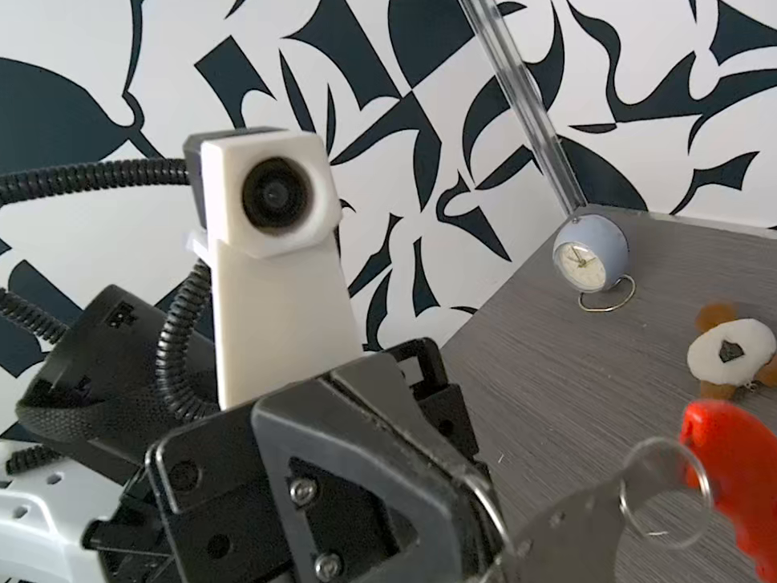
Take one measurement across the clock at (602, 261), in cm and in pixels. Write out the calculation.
Actual size ≈ 8.7 cm
Endpoints: (559, 270), (628, 256)
Size in pixels = sqrt((628 - 559)^2 + (270 - 256)^2) = 70 px
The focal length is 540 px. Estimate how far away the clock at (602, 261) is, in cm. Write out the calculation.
Distance = focal length * actual size / size in pixels = 540 * 8.7 / 70 = 67.1 cm
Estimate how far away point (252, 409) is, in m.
0.154
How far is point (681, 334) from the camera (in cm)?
57.6
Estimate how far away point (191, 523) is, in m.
0.148
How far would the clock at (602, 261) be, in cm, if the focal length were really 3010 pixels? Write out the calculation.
Distance = focal length * actual size / size in pixels = 3010 * 8.7 / 70 = 374.1 cm
